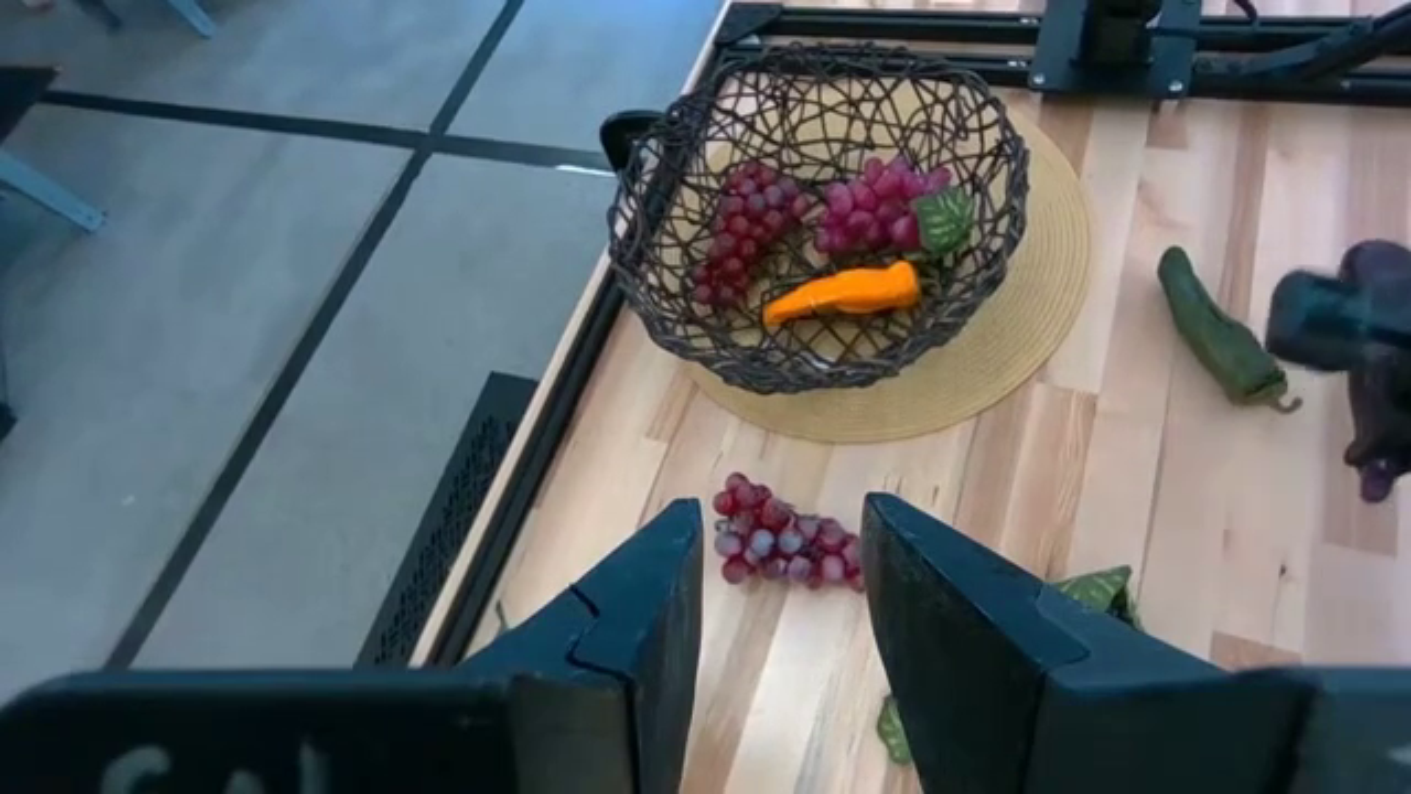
<question>How wide must the gripper open to fit around the green leaf located at (942,210)?</question>
<answer>Just about 1.7 in.</answer>
